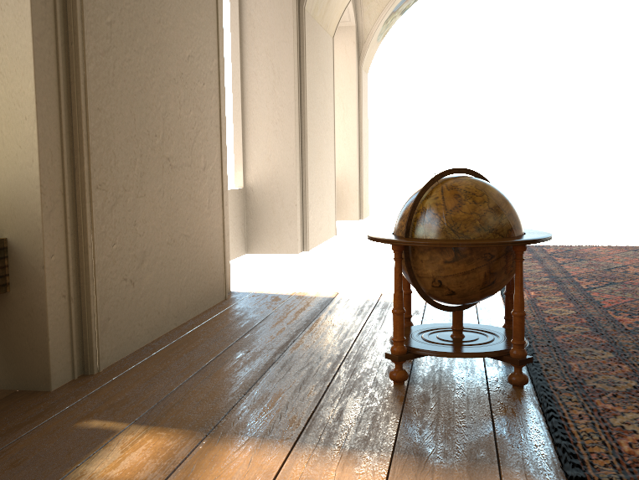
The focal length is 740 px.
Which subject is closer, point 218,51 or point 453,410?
point 453,410

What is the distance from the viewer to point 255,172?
1266 centimetres

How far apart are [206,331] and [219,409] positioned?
7.37 feet

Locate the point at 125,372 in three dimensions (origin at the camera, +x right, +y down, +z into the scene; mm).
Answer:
(-1417, 965, 5424)

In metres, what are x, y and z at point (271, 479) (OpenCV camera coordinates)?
(-0.22, 1.13, 3.49)

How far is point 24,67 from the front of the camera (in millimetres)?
4773

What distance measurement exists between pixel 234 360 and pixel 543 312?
3195mm

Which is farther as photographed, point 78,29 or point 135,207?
point 135,207

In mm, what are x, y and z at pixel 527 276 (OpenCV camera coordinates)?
(2671, 474, 9527)

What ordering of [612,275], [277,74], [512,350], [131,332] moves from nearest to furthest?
1. [512,350]
2. [131,332]
3. [612,275]
4. [277,74]

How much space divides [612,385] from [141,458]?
2.98 meters

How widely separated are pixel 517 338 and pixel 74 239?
3.12 metres

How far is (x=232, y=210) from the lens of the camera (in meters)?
12.0

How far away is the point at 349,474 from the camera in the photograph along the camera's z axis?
3.54 m

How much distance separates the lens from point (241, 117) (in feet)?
41.1

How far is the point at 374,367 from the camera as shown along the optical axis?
17.8 feet

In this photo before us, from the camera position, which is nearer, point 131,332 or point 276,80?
point 131,332

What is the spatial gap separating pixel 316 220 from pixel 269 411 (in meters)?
9.56

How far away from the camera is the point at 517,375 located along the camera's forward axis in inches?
190

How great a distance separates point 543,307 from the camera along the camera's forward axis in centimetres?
746

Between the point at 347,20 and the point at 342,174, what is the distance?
13.4 ft

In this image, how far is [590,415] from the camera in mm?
4206

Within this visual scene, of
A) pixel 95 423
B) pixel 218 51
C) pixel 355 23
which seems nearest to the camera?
pixel 95 423
